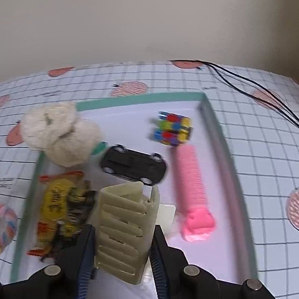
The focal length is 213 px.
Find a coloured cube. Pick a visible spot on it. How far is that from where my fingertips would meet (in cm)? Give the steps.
Where the fingertips would meet: at (120, 233), depth ≈ 12.9 cm
Coloured cube: at (173, 131), depth ≈ 24.5 cm
Ahead = object depth − fingertip depth = 24.5 − 12.9 = 11.6 cm
Right of the fingertips ≈ 6.5 cm
Down from the fingertips ≈ -8.9 cm
Straight-line distance = √(ahead² + right² + down²) = √(11.6² + 6.5² + (-8.9)²) = 16.0 cm
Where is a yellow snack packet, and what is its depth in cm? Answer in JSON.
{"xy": [56, 204], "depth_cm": 21.6}
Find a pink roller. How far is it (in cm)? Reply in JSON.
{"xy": [191, 179], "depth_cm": 20.7}
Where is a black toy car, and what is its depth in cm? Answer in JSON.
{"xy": [132, 164], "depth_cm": 23.0}
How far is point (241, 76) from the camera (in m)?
0.323
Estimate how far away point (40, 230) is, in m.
0.204
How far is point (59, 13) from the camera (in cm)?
37.5
